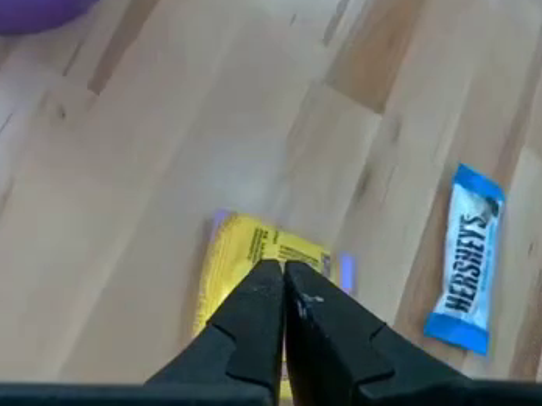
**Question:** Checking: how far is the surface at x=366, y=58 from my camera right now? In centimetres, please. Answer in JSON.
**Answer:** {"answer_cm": 28.6}

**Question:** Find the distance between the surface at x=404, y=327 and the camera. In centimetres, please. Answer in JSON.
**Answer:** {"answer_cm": 25.7}

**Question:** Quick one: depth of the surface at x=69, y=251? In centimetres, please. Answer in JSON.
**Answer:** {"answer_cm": 21.4}

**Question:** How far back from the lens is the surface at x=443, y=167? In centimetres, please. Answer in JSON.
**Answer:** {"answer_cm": 28.7}

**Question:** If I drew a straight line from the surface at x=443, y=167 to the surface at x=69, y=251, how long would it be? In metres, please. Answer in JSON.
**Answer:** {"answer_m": 0.201}

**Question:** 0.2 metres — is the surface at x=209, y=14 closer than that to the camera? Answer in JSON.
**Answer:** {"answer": false}

